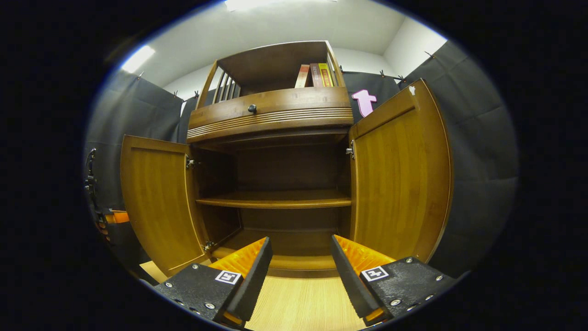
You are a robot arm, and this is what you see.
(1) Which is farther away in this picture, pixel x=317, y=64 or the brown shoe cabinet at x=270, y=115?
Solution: Pixel x=317, y=64.
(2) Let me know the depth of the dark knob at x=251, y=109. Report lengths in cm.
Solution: Approx. 38.5 centimeters.
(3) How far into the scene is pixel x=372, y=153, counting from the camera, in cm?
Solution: Approx. 27.7 centimeters.
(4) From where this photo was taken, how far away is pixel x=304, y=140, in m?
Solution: Approx. 0.527 meters.
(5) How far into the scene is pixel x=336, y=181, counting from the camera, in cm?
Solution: Approx. 72.4 centimeters.
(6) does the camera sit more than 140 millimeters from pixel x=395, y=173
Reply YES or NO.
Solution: YES.
